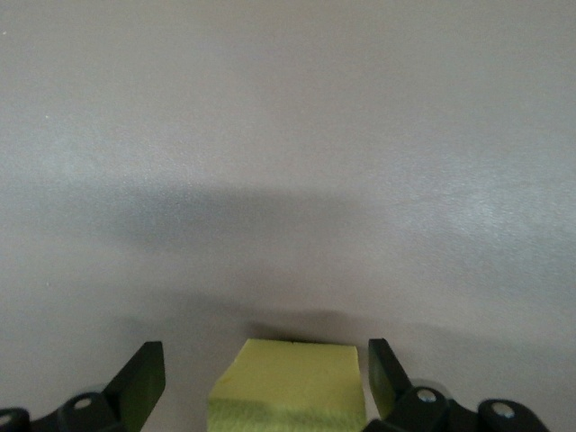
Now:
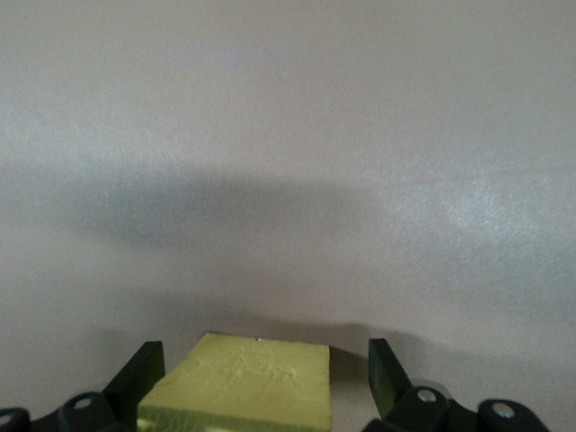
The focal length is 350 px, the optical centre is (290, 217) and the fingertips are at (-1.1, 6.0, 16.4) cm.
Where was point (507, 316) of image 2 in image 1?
[510, 312]
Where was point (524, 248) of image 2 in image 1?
[521, 252]
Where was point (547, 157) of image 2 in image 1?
[537, 171]
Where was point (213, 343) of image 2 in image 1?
[256, 346]
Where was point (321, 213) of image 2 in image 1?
[337, 227]
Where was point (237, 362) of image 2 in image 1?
[280, 362]
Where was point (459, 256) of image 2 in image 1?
[464, 261]
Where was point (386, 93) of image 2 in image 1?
[391, 123]
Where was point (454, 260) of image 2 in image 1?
[460, 265]
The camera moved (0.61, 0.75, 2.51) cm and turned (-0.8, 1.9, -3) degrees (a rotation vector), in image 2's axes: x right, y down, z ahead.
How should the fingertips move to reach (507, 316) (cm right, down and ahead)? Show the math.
In image 1: (510, 312)
Lens distortion: small
With the camera's turn undone = (510, 312) rotated by (0.8, -1.9, 3) degrees = (488, 316)
Shift in x = 488 - 507 = -19 px
Pixels from centre = 488 - 290 = 198 px
Depth = (focal length × move right - pixels from centre × move ahead) / shift = (350 × 0.61 - 198 × 2.51) / (-19) = (213.5 - 496.98) / (-19) = -283.48 / (-19) = 14.9 cm
Right of the camera ≈ 9.4 cm
Down from the camera ≈ 4.3 cm
Offset = (right, down, depth) - fingertips = (9.4, 4.3, 14.9) - (-1.1, 6.0, 16.4) = (10.5, -1.7, -1.5) cm
Between the fingers? no
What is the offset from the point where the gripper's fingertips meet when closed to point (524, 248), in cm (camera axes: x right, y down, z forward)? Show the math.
In image 1: (521, 252)
Lens distortion: small
With the camera's turn undone = (521, 252) rotated by (0.8, -1.9, 3) degrees = (502, 258)
Shift in x = 502 - 524 = -22 px
Pixels from centre = 502 - 290 = 212 px
Depth = (focal length × move right - pixels from centre × move ahead) / shift = (350 × 0.61 - 212 × 2.51) / (-22) = (213.5 - 532.12) / (-22) = -318.62 / (-22) = 14.5 cm
Right of the camera = (x - centre x) × depth / focal length = (524 - 290) × 14.5 / 350 = 9.7 cm
Down from the camera = (y - centre y) × depth / focal length = (248 - 217) × 14.5 / 350 = 1.3 cm
Offset = (right, down, depth) - fingertips = (9.7, 1.3, 14.5) - (-1.1, 6.0, 16.4) = (10.8, -4.7, -1.9) cm
Between the fingers? no
